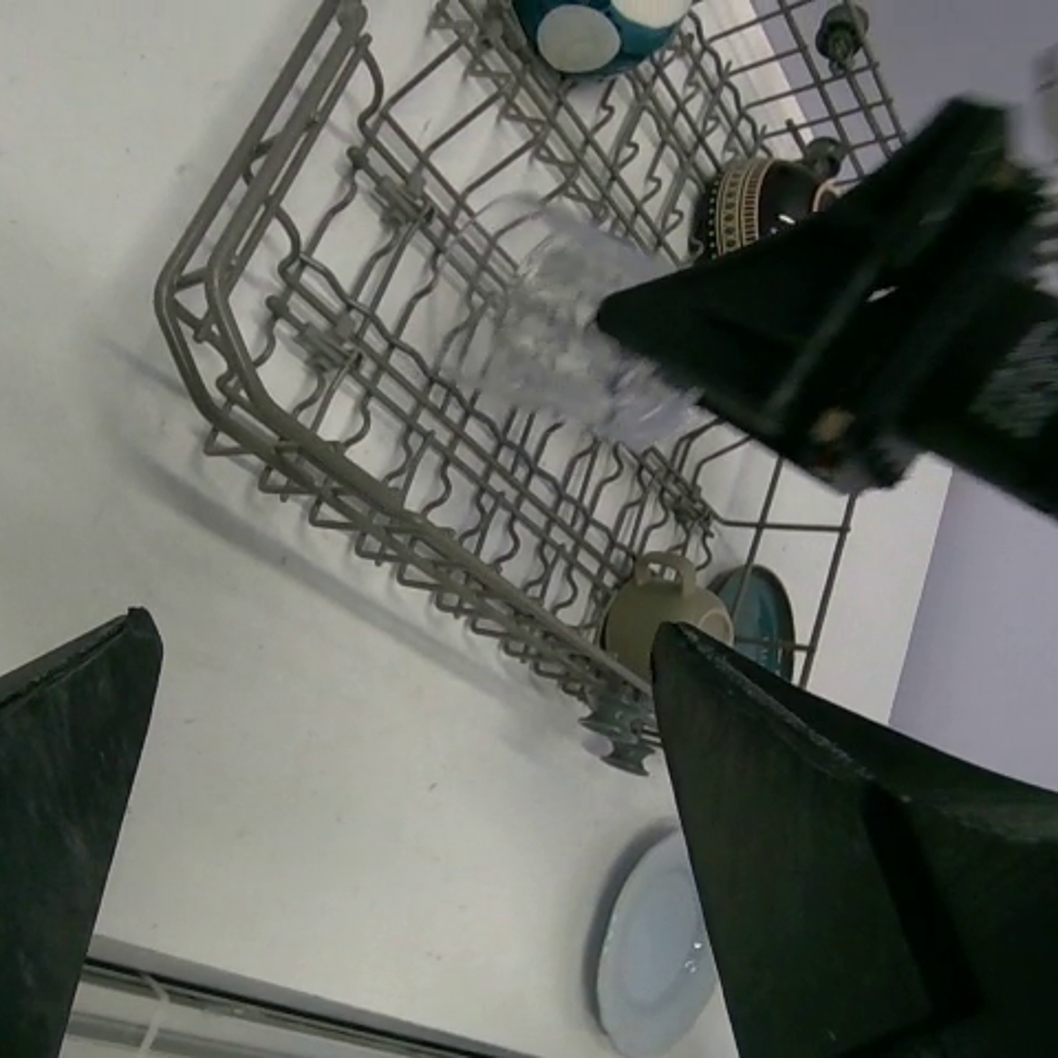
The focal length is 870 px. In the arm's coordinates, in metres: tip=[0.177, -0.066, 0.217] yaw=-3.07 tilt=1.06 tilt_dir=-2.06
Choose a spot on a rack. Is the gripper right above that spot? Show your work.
Rack: at (296, 285)
Spot straight below the gripper: (11, 559)
Offset right in the picture ≈ 0.112 m
Offset up in the picture ≈ 0.112 m
Picture right, in the arm's axes = (cos(yaw), sin(yaw)) = (cos(-3.07), sin(-3.07)) = (-0.997, -0.072)
Picture up, in the arm's axes = (-sin(yaw), cos(yaw)) = (0.072, -0.997)
Move = offset right · picture right + offset up · picture up = 0.112 · (-0.997, -0.072) + 0.112 · (0.072, -0.997) = (-0.104, -0.120) m
Target = tip + move = (0.177, -0.066) + (-0.104, -0.120) = (0.073, -0.186) m
Length of the move = √((-0.104)² + (-0.120)²) = 0.159 m
Lined up (within 0.02 m)? 0.159 ≥ 0.02, so no
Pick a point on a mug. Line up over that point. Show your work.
Mug: at (653, 600)
Spot straight below the gripper: (11, 559)
Offset right in the picture ≈ 0.336 m
Offset up in the picture ≈ -0.038 m
Picture right, in the arm's axes = (cos(yaw), sin(yaw)) = (cos(-3.07), sin(-3.07)) = (-0.997, -0.072)
Picture up, in the arm's axes = (-sin(yaw), cos(yaw)) = (0.072, -0.997)
Move = offset right · picture right + offset up · picture up = 0.336 · (-0.997, -0.072) + (-0.038) · (0.072, -0.997) = (-0.338, 0.014) m
Target = tip + move = (0.177, -0.066) + (-0.338, 0.014) = (-0.161, -0.052) m
Length of the move = √((-0.338)² + 0.014²) = 0.338 m
Lined up before the move (within 0.02 m)? 0.338 ≥ 0.02, so no
